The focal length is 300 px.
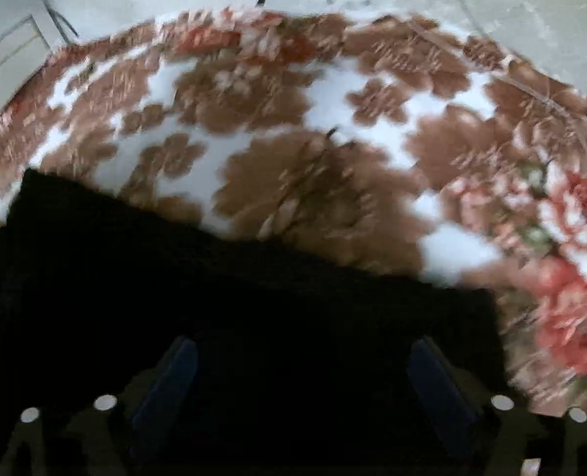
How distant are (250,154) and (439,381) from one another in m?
0.29

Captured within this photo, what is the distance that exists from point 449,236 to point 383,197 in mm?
74

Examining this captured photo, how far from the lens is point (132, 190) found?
0.977ft

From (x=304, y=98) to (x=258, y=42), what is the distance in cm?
17.0

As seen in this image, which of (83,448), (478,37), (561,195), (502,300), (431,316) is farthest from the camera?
(478,37)

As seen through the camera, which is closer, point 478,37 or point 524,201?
point 524,201

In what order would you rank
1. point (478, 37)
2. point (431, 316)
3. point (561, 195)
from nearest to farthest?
point (431, 316), point (561, 195), point (478, 37)

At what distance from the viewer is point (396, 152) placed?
12.33 inches

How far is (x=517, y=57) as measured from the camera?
1.076ft

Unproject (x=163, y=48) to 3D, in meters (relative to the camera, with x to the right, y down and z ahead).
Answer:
(-0.250, -0.365, 0.454)

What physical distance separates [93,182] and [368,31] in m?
0.47

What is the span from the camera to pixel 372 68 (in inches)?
14.53

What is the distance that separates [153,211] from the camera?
10.96 inches

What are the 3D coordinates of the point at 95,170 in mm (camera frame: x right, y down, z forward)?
(-257, -93, 325)

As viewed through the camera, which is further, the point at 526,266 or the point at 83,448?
the point at 526,266

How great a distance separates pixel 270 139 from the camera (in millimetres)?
330

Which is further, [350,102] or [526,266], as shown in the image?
[350,102]

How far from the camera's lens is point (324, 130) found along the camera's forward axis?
0.34 meters

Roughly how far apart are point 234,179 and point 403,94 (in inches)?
9.52

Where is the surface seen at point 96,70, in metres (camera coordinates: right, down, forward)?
(-0.421, -0.366, 0.470)

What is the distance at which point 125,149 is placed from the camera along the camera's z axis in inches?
13.43

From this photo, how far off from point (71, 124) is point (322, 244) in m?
0.49

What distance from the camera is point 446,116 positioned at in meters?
0.33
